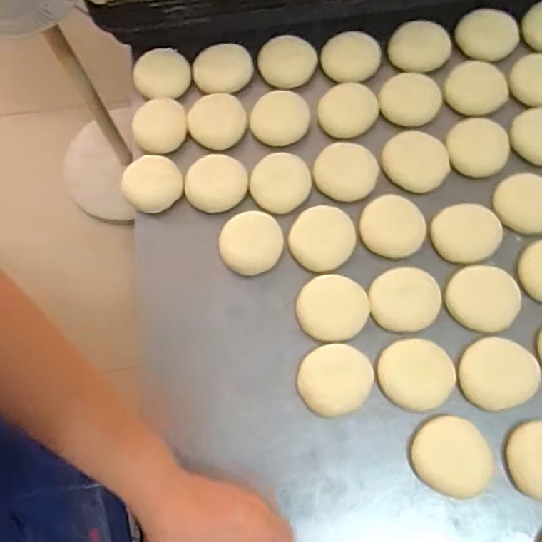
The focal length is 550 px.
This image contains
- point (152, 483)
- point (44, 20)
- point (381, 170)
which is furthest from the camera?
point (44, 20)

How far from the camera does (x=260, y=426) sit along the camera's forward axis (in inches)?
20.95

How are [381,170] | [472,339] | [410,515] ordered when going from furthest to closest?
[381,170], [472,339], [410,515]

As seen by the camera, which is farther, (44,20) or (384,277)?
(44,20)

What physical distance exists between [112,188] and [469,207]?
3.668ft

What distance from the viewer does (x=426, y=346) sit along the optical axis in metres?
0.517

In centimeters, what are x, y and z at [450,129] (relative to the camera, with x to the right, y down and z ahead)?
(19.8, -15.6, 61.1)

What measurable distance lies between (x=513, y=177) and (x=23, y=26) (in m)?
0.807

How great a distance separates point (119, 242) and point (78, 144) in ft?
0.984

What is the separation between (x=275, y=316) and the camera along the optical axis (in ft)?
1.819

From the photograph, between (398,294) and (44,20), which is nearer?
(398,294)

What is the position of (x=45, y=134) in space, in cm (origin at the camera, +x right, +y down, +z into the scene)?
(-71.9, -43.5, 176.3)

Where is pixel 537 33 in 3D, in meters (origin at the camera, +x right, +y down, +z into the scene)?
(0.313, -0.279, 0.651)

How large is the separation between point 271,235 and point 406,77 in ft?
0.799

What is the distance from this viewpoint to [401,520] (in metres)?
0.488

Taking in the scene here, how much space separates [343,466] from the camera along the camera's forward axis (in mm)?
505

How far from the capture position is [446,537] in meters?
0.483

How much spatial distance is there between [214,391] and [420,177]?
0.311 metres

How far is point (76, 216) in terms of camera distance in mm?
1482

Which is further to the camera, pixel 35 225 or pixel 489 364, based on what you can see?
pixel 35 225

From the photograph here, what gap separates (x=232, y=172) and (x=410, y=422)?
30.9 cm

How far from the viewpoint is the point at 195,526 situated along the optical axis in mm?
386

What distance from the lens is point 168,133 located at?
2.081 feet
